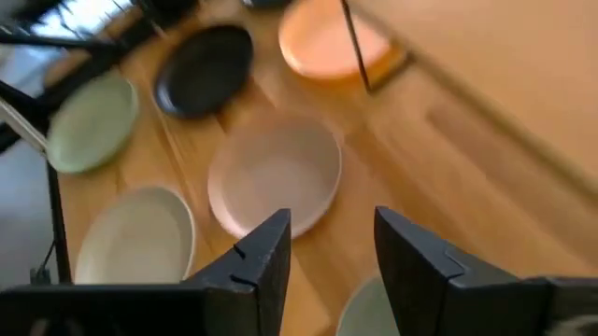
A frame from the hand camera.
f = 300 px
Would the hand remain short of the pale pink plate near (276, 175) following a 50 centimetres forward move along its axis? Answer: No
pointing line of jaws within 5 centimetres of the pale pink plate near (276, 175) Answer: No
